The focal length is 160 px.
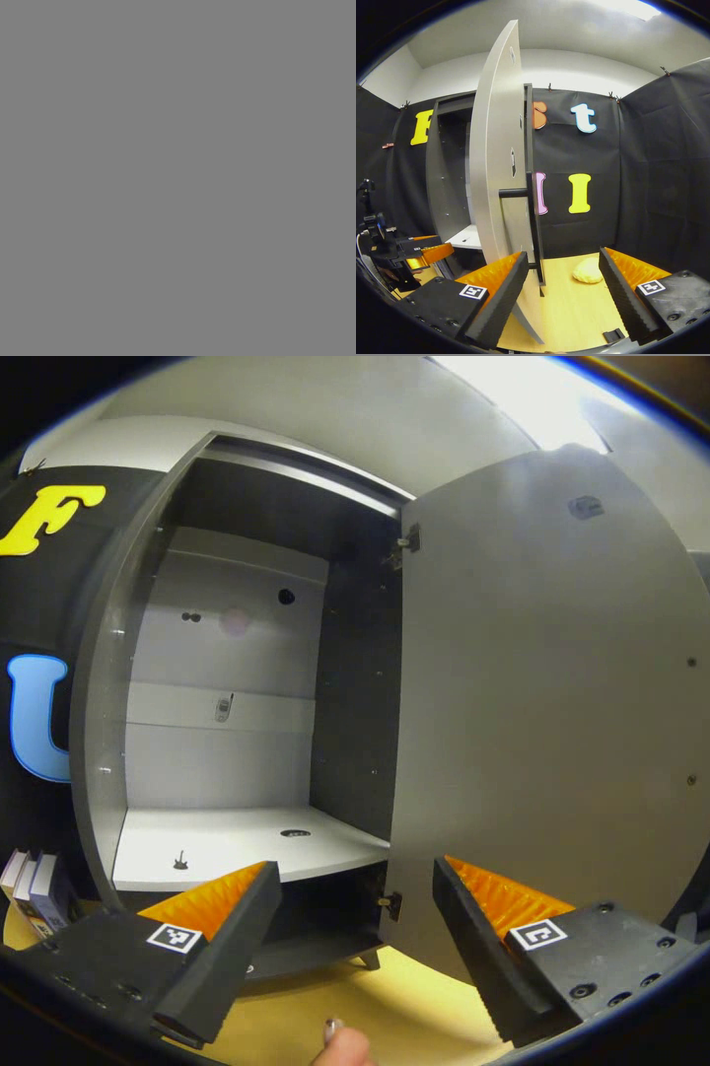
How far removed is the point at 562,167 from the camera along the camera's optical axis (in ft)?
3.240

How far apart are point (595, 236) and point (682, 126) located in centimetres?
96.3

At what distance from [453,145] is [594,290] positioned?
953mm

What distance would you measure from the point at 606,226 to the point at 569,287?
1.937ft

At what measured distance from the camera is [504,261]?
0.388 ft

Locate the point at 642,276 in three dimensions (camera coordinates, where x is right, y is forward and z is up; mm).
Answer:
(70, 66, -77)

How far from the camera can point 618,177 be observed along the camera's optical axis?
98.6cm

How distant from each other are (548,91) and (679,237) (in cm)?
135.0

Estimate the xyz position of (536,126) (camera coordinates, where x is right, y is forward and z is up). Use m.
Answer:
(0.016, 0.953, 0.362)

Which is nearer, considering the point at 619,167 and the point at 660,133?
the point at 660,133

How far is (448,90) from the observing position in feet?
3.537

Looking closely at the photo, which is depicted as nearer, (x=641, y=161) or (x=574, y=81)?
(x=641, y=161)

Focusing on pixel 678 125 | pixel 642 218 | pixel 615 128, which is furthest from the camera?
pixel 615 128

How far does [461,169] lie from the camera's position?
2.374 feet

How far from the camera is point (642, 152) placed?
830mm

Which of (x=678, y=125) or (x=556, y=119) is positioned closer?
(x=678, y=125)

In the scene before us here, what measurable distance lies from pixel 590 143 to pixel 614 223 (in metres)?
0.667

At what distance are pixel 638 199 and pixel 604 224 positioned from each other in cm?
31.0

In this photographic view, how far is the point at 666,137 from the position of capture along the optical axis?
62.5cm

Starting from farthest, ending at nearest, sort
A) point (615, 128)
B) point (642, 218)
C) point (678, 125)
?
point (615, 128)
point (642, 218)
point (678, 125)

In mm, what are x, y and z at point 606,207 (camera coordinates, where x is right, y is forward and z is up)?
(496, 969, -236)

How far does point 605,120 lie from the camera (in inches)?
40.53

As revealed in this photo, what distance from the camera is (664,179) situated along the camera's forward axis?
25.35 inches
